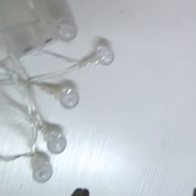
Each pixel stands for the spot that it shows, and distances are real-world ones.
Q1. What's the straight distance from point (190,74) over to point (104,173)? Answer in a sentence.
A1. Measured point to point, point (190,74) and point (104,173) are 140 millimeters apart.

Q2. Quick one: depth of point (104,173)? Answer in a sentence.
A2. The z-distance from the camera to point (104,173) is 256 millimeters.

Q3. Identify whichever of point (169,7) and point (188,106) lies farther from the camera. Answer in a sentence.
A3. For point (169,7) versus point (188,106), the deeper object is point (188,106).

Q4. Point (2,98) closer than 93 millimeters to the lens? True or false?
A4. false

Q5. Range to point (48,141)? Answer in a sentence.
A5. The camera sees point (48,141) at a depth of 225 millimeters.

Q6. how far away is point (2,98) from point (188,106)
Answer in a sentence.
A6. From point (188,106) to point (2,98) it is 197 millimeters.

